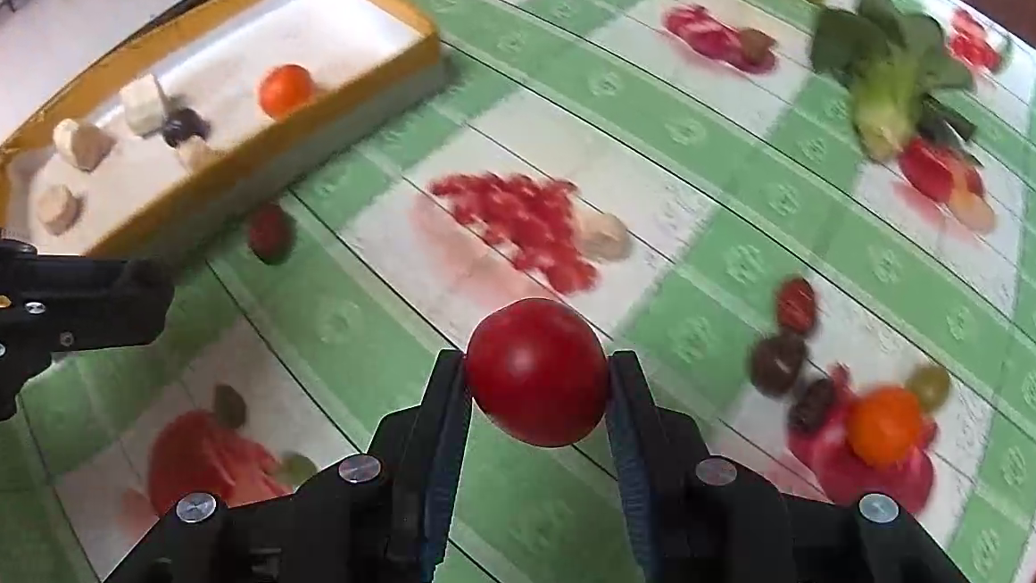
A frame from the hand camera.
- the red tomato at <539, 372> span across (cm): 3
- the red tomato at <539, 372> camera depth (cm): 11
